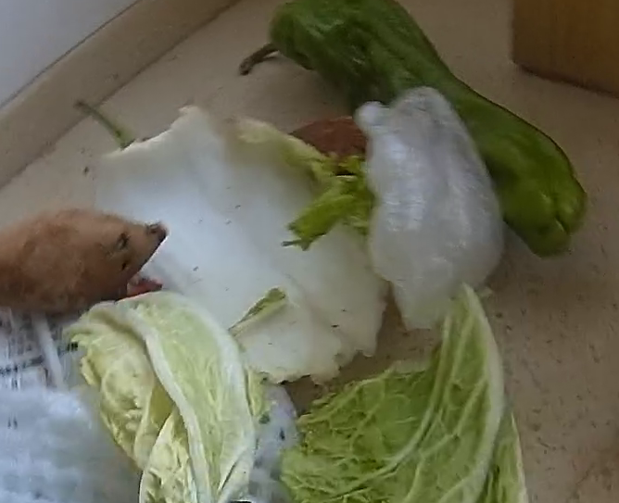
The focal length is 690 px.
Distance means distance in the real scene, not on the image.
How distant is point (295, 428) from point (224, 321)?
2.08 inches

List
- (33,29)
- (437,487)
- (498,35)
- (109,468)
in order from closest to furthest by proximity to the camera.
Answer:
1. (109,468)
2. (437,487)
3. (498,35)
4. (33,29)

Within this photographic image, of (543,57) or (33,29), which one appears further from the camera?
(33,29)

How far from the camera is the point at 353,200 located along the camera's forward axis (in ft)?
0.745

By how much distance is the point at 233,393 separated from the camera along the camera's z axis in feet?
0.461

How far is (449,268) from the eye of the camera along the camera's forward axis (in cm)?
19.2

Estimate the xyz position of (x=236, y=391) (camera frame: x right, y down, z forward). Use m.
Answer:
(-0.015, 0.029, 0.141)

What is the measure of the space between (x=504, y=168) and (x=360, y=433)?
0.100 metres

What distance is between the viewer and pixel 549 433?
20.2 centimetres

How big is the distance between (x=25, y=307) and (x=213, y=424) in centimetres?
13.0

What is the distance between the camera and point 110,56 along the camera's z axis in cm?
45.2

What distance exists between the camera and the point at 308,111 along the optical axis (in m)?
0.360

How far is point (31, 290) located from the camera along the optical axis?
23.0cm

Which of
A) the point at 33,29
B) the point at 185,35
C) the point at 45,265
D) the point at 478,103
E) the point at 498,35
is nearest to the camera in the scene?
the point at 45,265

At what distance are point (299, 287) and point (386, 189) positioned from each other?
0.068 meters

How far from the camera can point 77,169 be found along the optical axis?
407 millimetres

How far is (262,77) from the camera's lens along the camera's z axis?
40.1cm

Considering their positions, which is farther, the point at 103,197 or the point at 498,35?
the point at 498,35

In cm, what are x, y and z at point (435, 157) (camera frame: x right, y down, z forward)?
(3.5, -2.7, 19.0)

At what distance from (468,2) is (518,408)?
0.267 meters

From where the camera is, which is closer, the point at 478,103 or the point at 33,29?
the point at 478,103

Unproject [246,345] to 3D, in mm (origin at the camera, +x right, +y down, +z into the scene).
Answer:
(-21, 31, 227)

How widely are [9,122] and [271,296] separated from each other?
27.5 centimetres
